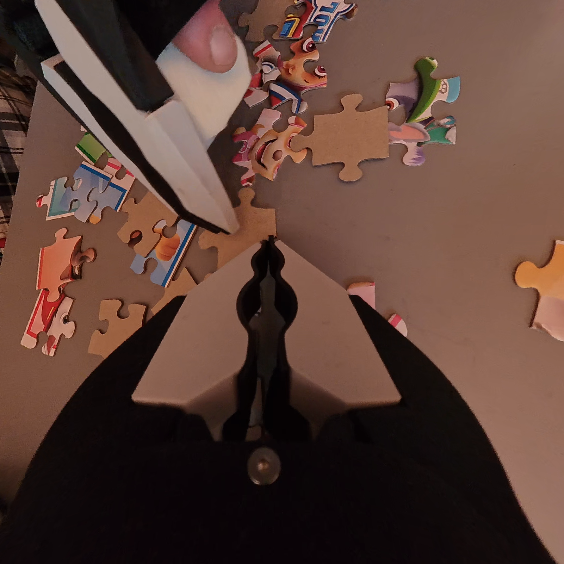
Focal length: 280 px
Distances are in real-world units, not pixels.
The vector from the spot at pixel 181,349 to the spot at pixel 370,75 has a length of 18cm.
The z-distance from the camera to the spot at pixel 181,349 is 8cm.
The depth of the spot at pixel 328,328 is 8cm.
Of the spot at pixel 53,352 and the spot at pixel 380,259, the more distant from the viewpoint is the spot at pixel 53,352.
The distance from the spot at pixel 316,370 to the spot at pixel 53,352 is 19cm.
